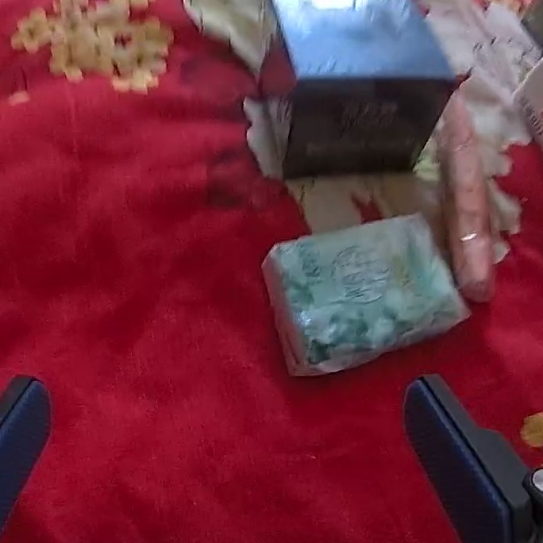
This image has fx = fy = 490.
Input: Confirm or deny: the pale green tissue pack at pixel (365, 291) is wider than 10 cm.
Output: no
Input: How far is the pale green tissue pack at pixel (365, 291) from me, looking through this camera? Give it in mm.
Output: around 191 mm
